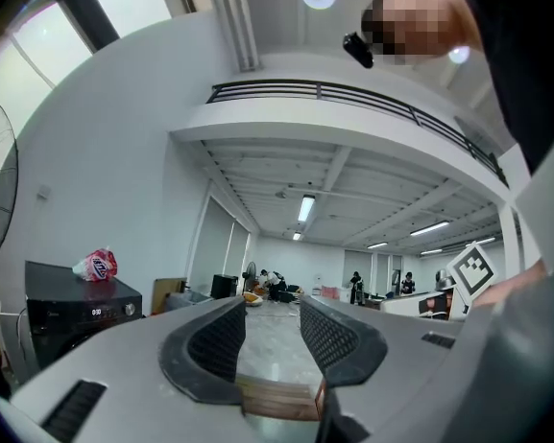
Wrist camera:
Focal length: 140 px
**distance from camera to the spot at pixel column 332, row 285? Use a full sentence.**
The picture puts the spot at pixel column 332, row 285 at a depth of 5.35m.

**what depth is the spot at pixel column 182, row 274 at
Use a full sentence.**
The camera is separated from the spot at pixel column 182, row 274 by 1.92m.

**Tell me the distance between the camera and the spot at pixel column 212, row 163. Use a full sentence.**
Looking through the camera, the spot at pixel column 212, row 163 is about 2.29m away.

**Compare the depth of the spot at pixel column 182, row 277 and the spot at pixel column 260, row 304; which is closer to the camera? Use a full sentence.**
Between the spot at pixel column 182, row 277 and the spot at pixel column 260, row 304, the one closer to the camera is the spot at pixel column 182, row 277.

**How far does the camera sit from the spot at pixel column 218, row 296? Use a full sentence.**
Measured from the camera, the spot at pixel column 218, row 296 is 2.51m away.

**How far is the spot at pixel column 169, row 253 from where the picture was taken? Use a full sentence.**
From the viewpoint of this photo, the spot at pixel column 169, row 253 is 1.64m away.

